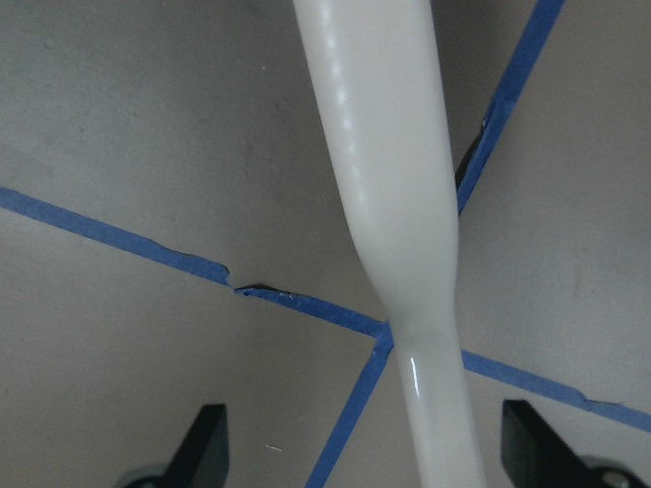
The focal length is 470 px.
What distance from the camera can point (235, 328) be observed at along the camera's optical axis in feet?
0.77

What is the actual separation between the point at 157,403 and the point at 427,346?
14.8 centimetres

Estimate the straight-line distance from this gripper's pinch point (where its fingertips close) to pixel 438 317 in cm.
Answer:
5.6

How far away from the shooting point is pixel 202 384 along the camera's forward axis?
0.24 metres

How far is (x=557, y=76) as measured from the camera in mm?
187

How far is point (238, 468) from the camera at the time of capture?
10.41 inches

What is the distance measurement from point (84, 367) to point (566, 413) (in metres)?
0.25

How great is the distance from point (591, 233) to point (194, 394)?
21.0cm

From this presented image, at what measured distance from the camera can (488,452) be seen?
256 mm

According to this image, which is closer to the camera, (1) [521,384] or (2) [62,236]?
(2) [62,236]

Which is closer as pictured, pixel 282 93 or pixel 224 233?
pixel 282 93

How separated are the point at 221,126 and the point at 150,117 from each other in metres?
0.03

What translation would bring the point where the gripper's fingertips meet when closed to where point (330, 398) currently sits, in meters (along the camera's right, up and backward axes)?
(-0.012, -0.022, -0.086)

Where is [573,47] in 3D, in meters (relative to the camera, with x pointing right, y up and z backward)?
(0.094, 0.076, -0.183)

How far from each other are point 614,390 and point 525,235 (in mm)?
102

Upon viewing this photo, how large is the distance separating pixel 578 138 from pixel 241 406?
0.21m

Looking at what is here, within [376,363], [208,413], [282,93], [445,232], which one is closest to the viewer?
[208,413]

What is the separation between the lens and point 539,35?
181 millimetres

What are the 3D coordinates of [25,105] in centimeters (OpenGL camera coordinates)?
(-12.9, 5.7, -19.8)

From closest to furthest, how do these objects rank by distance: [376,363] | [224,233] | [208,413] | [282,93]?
[208,413] < [282,93] < [224,233] < [376,363]

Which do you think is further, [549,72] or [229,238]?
[229,238]

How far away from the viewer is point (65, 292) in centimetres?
22.9

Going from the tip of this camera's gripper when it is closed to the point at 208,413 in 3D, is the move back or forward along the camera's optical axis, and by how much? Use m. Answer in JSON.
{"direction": "back", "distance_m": 0.022}

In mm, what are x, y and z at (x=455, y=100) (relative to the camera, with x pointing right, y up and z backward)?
(50, 57, -191)

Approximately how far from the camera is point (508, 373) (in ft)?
0.78

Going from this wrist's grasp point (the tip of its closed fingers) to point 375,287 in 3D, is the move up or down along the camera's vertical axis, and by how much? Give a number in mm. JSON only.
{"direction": "up", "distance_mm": 42}

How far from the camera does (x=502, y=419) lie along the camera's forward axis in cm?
14.6
